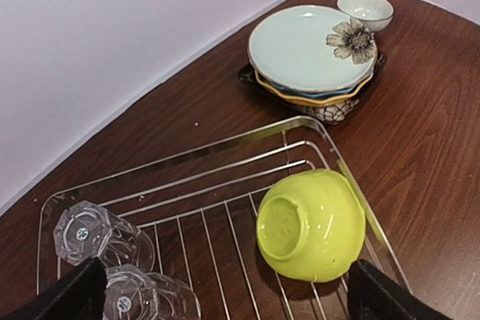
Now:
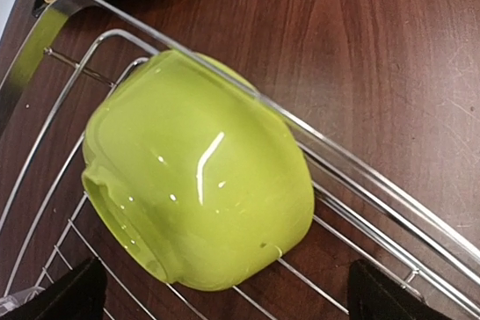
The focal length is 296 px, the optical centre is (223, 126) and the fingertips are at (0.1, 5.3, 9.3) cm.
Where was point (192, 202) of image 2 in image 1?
[323, 228]
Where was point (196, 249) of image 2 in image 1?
[314, 247]
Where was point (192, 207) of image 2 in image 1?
[322, 230]
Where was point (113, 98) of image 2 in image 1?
[310, 176]
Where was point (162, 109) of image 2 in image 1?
[330, 192]
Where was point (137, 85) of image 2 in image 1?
[322, 178]
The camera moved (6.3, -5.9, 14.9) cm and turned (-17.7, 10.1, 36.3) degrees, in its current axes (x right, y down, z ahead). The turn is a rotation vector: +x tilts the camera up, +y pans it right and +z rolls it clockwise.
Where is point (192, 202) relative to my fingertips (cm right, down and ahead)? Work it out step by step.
Same point in image 1: (323, 228)
Lens distortion: large, but it mostly cancels out here
Without the rotation = (323, 228) rotated by (17.7, -10.1, -36.3) degrees = (279, 79)
Disparity in y = 79 - 202 = -123 px
Pixels from centre = 79 - 126 = -47 px
Depth = (focal length * move down - pixels from centre * move ahead) / disparity = (296 * (-5.9) - (-47) * 14.9) / (-123) = (-1746.4 - (-700.3)) / (-123) = -1046.1 / (-123) = 8.5 cm
Right of the camera = (x - centre x) * depth / focal length = (192 - 223) * 8.5 / 296 = -0.9 cm
Down from the camera = (y - centre y) * depth / focal length = (202 - 126) * 8.5 / 296 = 2.2 cm
Offset = (right, down, depth) - fingertips = (-0.9, 2.2, 8.5) - (0.1, 5.3, 9.3) = (-1.0, -3.1, -0.8) cm
Between the fingers? no
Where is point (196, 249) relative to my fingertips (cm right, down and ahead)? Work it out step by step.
Same point in image 1: (314, 247)
Lens distortion: large, but it mostly cancels out here
Without the rotation = (314, 247) rotated by (17.7, -10.1, -36.3) degrees = (281, 98)
Disparity in y = 98 - 249 = -151 px
Pixels from centre = 98 - 126 = -28 px
Depth = (focal length * move down - pixels from centre * move ahead) / disparity = (296 * (-5.9) - (-28) * 14.9) / (-151) = (-1746.4 - (-417.2)) / (-151) = -1329.2 / (-151) = 8.8 cm
Right of the camera ~ -0.8 cm
Down from the camera ~ 3.9 cm
Offset = (right, down, depth) - fingertips = (-0.8, 3.9, 8.8) - (0.1, 5.3, 9.3) = (-0.9, -1.4, -0.5) cm
Between the fingers? maybe
